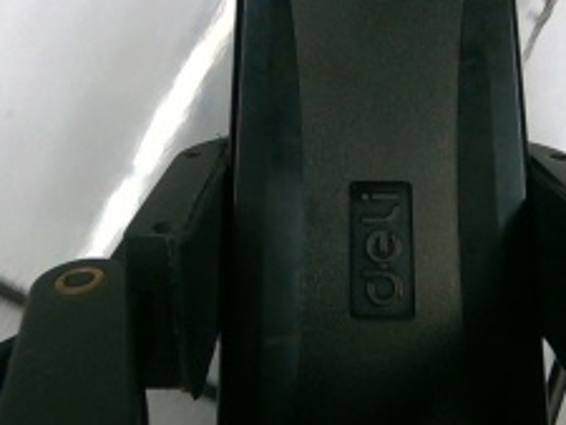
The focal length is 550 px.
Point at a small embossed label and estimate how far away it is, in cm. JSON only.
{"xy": [383, 240], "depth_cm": 7.7}
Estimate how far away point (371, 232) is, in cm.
7.7
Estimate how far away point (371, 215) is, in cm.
7.8
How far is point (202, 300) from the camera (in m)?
0.071
